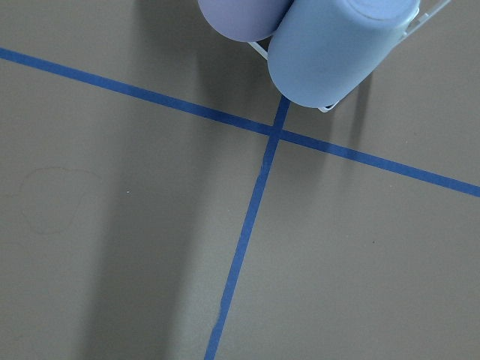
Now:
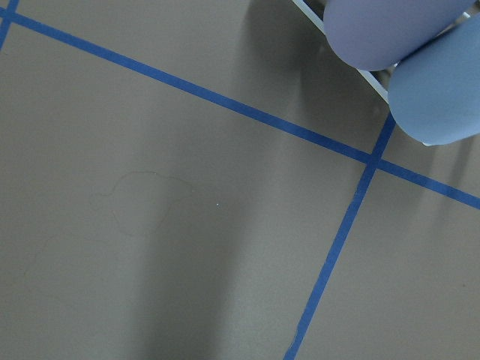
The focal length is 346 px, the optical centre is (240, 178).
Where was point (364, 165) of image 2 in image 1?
[267, 137]
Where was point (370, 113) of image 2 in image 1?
[267, 86]
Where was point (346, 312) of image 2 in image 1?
[266, 282]
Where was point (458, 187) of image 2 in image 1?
[358, 148]
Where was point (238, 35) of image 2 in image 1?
[129, 21]
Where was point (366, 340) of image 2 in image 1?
[288, 307]
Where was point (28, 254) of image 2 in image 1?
out of view
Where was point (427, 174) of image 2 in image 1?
[328, 139]
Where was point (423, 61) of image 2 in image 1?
[284, 25]
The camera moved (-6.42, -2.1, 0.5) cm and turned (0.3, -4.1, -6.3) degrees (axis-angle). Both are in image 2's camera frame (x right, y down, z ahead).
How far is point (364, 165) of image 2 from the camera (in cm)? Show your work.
Same point in image 1: (267, 137)
Lens distortion: small
Without the rotation = (267, 137) rotated by (-0.3, 4.1, 6.3) degrees = (296, 143)
Parallax in x = 296 − 364 = -68 px
Pixels from centre = 296 − 240 = 56 px
Depth = (focal length × move right − pixels from centre × move ahead) ÷ parallax = (346 × (-6.42) − 56 × 0.5) ÷ (-68) = (-2221.32 − 28) ÷ (-68) = -2249.32 ÷ (-68) = 33.1 cm
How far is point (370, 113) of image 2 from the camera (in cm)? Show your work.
Same point in image 1: (267, 86)
Lens distortion: small
Without the rotation = (267, 86) rotated by (-0.3, 4.1, 6.3) degrees = (302, 92)
Parallax in x = 302 − 370 = -68 px
Pixels from centre = 302 − 240 = 62 px
Depth = (focal length × move right − pixels from centre × move ahead) ÷ parallax = (346 × (-6.42) − 62 × 0.5) ÷ (-68) = (-2221.32 − 31) ÷ (-68) = -2252.32 ÷ (-68) = 33.1 cm
